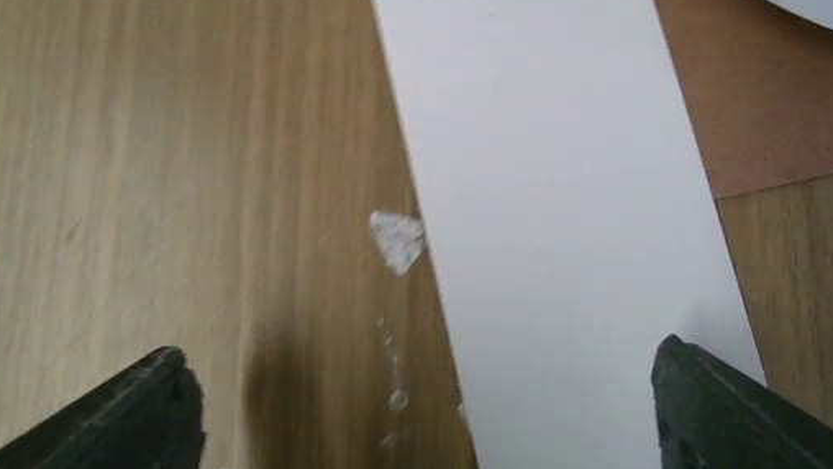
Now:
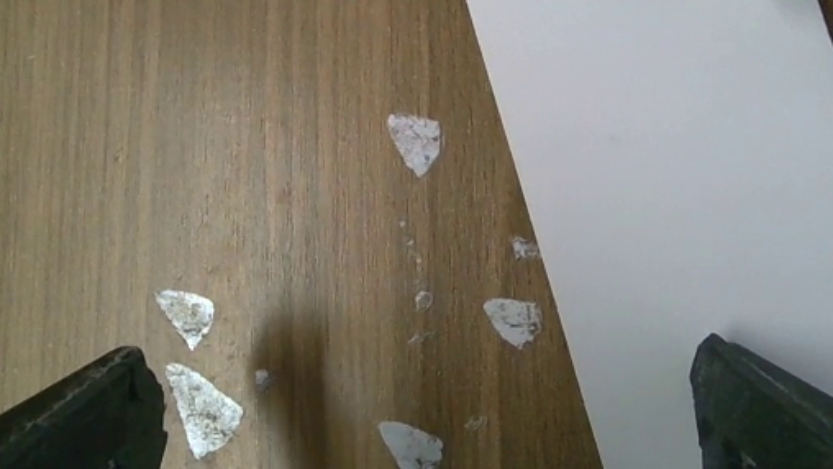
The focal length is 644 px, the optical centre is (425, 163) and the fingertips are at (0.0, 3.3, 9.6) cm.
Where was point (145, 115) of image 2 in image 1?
[108, 191]
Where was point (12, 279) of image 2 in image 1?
out of view
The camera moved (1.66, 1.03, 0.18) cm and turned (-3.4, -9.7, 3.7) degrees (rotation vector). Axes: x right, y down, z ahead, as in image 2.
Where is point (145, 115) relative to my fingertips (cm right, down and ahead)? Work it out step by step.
Match in image 1: (108, 191)
Lens distortion: small
Without the rotation = (108, 191) rotated by (3.4, 9.7, -3.7) degrees = (236, 168)
Shift in x = 236 - 145 = 91 px
Pixels from centre = 236 - 425 = -189 px
Depth = (focal length * move right - pixels from centre * move ahead) / shift = (644 * 1.66 - (-189) * 0.18) / 91 = (1069.04 - (-34.02)) / 91 = 1103.06 / 91 = 12.1 cm
Right of the camera = (x - centre x) * depth / focal length = (145 - 425) * 12.1 / 644 = -5.3 cm
Down from the camera = (y - centre y) * depth / focal length = (115 - 163) * 12.1 / 644 = -0.9 cm
From the fingertips = (right, down, depth) - fingertips = (-5.3, -0.9, 12.1) - (0.0, 3.3, 9.6) = (-5.3, -4.2, 2.5) cm
Between the fingers? no
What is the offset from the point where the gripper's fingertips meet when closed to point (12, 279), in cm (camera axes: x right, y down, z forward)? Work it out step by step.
Match in image 1: out of view, so can't triangulate
Depth ≈ 12.4 cm
Right of the camera ≈ -8.1 cm
Down from the camera ≈ 2.3 cm
From the fingertips = (right, down, depth) - fingertips = (-8.1, 2.3, 12.4) - (0.0, 3.3, 9.6) = (-8.1, -1.0, 2.8) cm
Between the fingers? no
